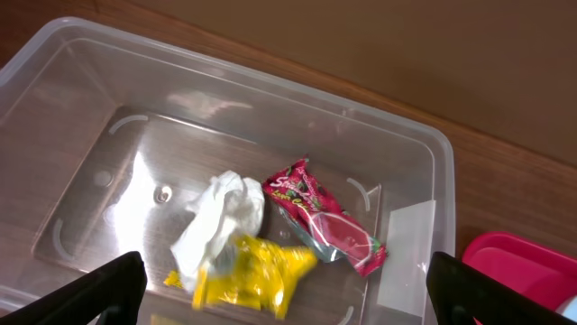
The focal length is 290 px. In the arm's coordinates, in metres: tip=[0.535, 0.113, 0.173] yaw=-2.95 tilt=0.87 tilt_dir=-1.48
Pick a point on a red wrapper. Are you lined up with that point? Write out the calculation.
Red wrapper: pixel (293, 188)
Spot straight below the gripper: (264, 279)
Offset right in the image ≈ 0.022 m
Offset up in the image ≈ 0.074 m
Image right, in the arm's axes = (cos(yaw), sin(yaw)) = (cos(-2.95), sin(-2.95)) = (-0.982, -0.190)
Image up, in the arm's axes = (-sin(yaw), cos(yaw)) = (0.190, -0.982)
Move = offset right × image right + offset up × image up = 0.022 × (-0.982, -0.190) + 0.074 × (0.190, -0.982) = (-0.008, -0.077) m
Goal = tip + move = (0.535, 0.113) + (-0.008, -0.077) = (0.527, 0.036) m
Distance to move = √((-0.008)² + (-0.077)²) = 0.077 m
Lined up (within 0.02 m)? 0.077 ≥ 0.02, so no
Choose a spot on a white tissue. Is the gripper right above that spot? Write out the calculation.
White tissue: pixel (227, 207)
Spot straight below the gripper: (264, 279)
Offset right in the image ≈ -0.032 m
Offset up in the image ≈ 0.053 m
Image right, in the arm's axes = (cos(yaw), sin(yaw)) = (cos(-2.95), sin(-2.95)) = (-0.982, -0.190)
Image up, in the arm's axes = (-sin(yaw), cos(yaw)) = (0.190, -0.982)
Move = offset right × image right + offset up × image up = -0.032 × (-0.982, -0.190) + 0.053 × (0.190, -0.982) = (0.041, -0.046) m
Goal = tip + move = (0.535, 0.113) + (0.041, -0.046) = (0.576, 0.067) m
Distance to move = √(0.041² + (-0.046)²) = 0.062 m
Lined up (within 0.02 m)? 0.062 ≥ 0.02, so no
